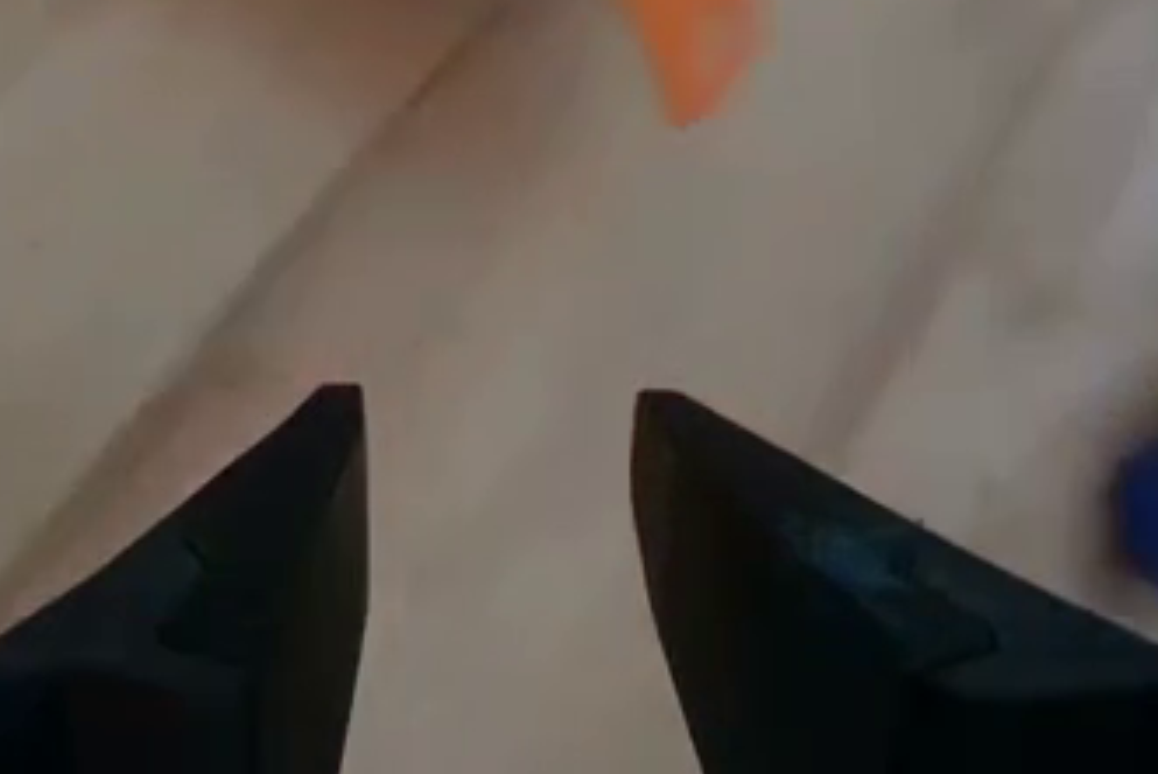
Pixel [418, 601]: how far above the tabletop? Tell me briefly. Its height is 0.000m.
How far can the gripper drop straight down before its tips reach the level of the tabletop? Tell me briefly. The drop is 0.088m.
